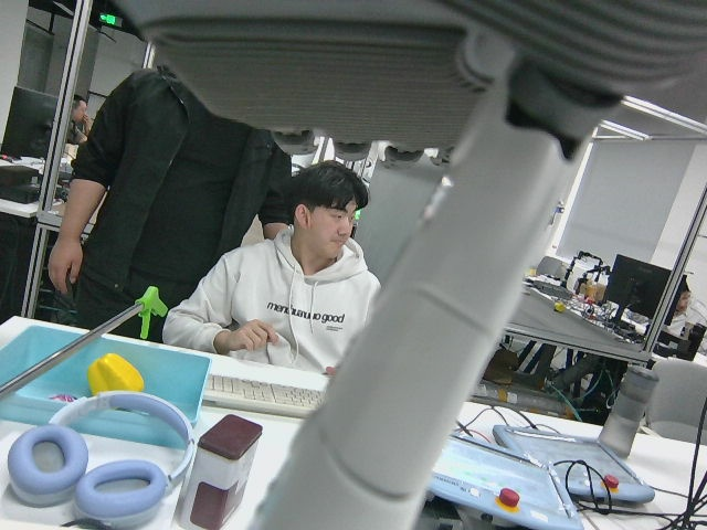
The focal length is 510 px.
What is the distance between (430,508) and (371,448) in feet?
2.514

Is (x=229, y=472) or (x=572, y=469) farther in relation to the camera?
(x=572, y=469)

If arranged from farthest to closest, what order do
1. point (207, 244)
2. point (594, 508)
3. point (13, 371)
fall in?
point (207, 244) > point (594, 508) > point (13, 371)

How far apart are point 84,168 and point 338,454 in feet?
4.995

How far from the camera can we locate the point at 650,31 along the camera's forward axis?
6.2 cm

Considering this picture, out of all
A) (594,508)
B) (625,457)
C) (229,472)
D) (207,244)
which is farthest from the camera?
(207,244)

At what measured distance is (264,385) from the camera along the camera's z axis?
1107 millimetres

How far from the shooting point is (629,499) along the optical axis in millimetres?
1047

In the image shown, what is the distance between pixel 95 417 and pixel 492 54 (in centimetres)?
77.7

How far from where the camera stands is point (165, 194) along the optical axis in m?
1.441

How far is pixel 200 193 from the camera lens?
58.13 inches

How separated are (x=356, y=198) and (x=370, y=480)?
133.8 cm

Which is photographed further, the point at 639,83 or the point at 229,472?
the point at 229,472

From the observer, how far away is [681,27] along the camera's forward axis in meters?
0.061

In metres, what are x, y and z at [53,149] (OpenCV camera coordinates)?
(-1.194, -0.448, 2.017)

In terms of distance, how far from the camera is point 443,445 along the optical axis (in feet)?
0.310

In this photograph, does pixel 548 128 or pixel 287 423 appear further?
pixel 287 423

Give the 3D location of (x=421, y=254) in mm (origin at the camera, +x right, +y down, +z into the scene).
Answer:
(12, -1, 91)

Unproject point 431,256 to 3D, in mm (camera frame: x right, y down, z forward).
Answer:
(13, -1, 89)

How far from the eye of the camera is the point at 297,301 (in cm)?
145.9

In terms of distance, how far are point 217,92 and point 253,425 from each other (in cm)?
69.0

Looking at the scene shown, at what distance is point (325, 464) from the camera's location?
9.4cm

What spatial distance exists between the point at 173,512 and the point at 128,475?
0.108 meters
